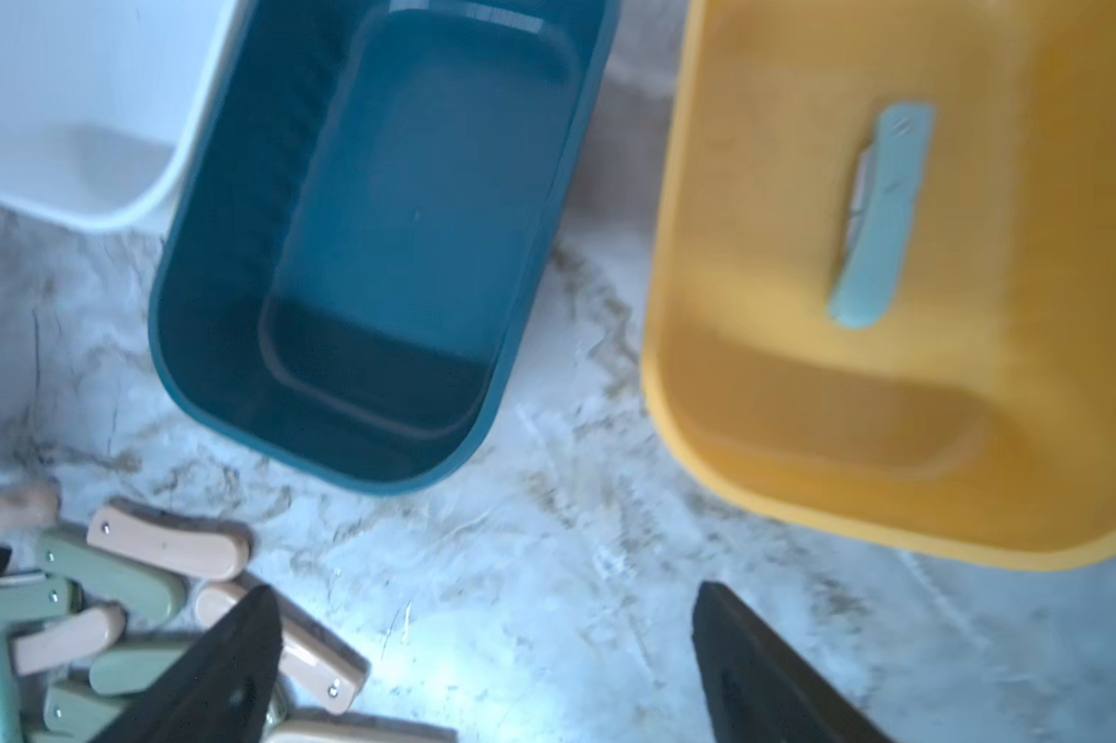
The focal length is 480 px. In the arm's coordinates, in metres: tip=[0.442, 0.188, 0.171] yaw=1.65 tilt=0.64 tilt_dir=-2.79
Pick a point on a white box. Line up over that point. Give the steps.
White box: at (36, 95)
Going straight down, the gripper lands at: (550, 492)
Error right in the image: about -0.299 m
Error up in the image: about 0.206 m
Image right, in the arm's axes = (cos(yaw), sin(yaw)) = (cos(1.65), sin(1.65)) = (-0.079, 0.997)
Image up, in the arm's axes = (-sin(yaw), cos(yaw)) = (-0.997, -0.079)
Move = error right * image right + error up * image up = -0.299 * (-0.079, 0.997) + 0.206 * (-0.997, -0.079) = (-0.182, -0.314) m
Goal = tip + move = (0.442, 0.188) + (-0.182, -0.314) = (0.260, -0.126) m
Distance to move = sqrt((-0.182)^2 + (-0.314)^2) = 0.363 m
Already lined up (within 0.02 m)? 0.363 >= 0.02, so no
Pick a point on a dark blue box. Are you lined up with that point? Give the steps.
Dark blue box: at (216, 280)
Going straight down, the gripper lands at: (550, 492)
Error right in the image: about -0.157 m
Error up in the image: about 0.094 m
Image right, in the arm's axes = (cos(yaw), sin(yaw)) = (cos(1.65), sin(1.65)) = (-0.079, 0.997)
Image up, in the arm's axes = (-sin(yaw), cos(yaw)) = (-0.997, -0.079)
Move = error right * image right + error up * image up = -0.157 * (-0.079, 0.997) + 0.094 * (-0.997, -0.079) = (-0.081, -0.164) m
Goal = tip + move = (0.442, 0.188) + (-0.081, -0.164) = (0.361, 0.024) m
Distance to move = sqrt((-0.081)^2 + (-0.164)^2) = 0.183 m
Lined up (within 0.02 m)? 0.183 >= 0.02, so no
